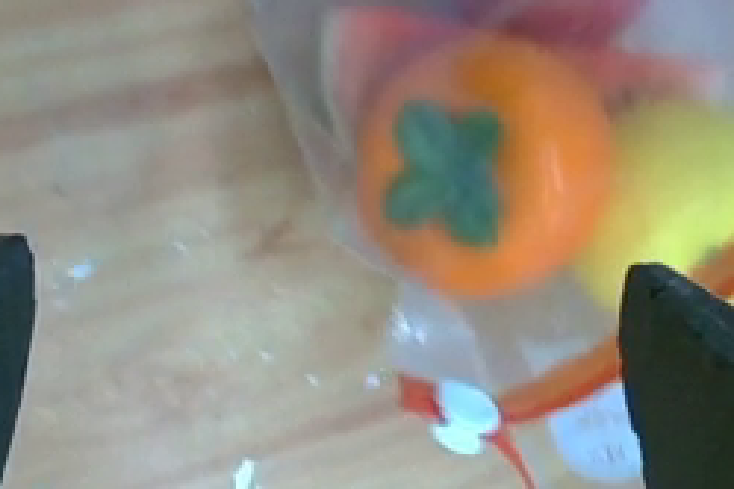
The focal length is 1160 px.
| the orange persimmon width across | 80 mm |
| the round yellow toy fruit @ (694, 169) to the orange persimmon @ (481, 145) dist | 73 mm |
| estimated depth of the orange persimmon | 352 mm |
